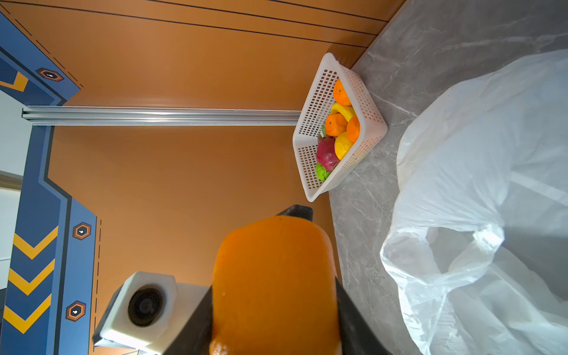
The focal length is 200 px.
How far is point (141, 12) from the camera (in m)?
0.388
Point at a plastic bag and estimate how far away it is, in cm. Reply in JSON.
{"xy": [482, 158], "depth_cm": 12.2}
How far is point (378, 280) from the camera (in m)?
0.520
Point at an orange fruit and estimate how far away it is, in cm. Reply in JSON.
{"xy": [275, 296], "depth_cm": 6.5}
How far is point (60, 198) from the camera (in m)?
0.588
